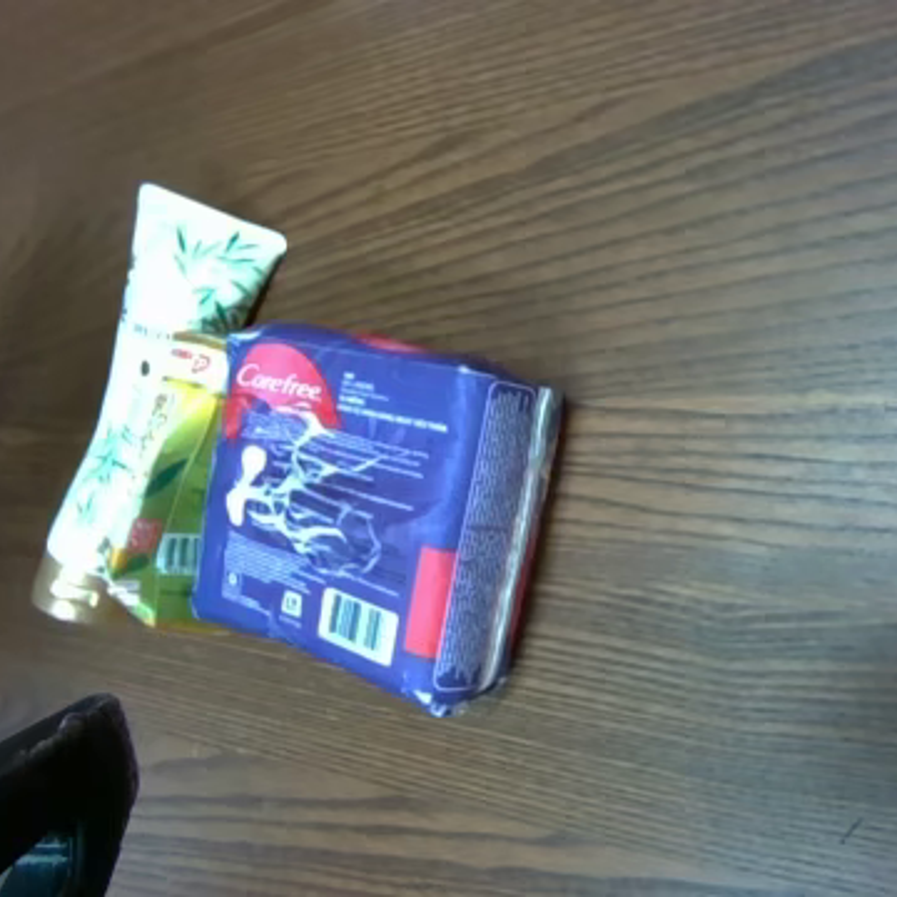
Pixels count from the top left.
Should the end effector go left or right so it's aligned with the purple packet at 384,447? With the gripper as reference, the purple packet at 384,447 sits to the left.
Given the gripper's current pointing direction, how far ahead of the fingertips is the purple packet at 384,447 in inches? Ignoring sideways offset, the purple packet at 384,447 is ahead of the fingertips along the tool axis by 7.4 in.
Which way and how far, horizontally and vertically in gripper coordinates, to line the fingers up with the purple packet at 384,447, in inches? Aligning the claw with the purple packet at 384,447 in the tool frame takes 1.9 in to the left and 1.9 in down.
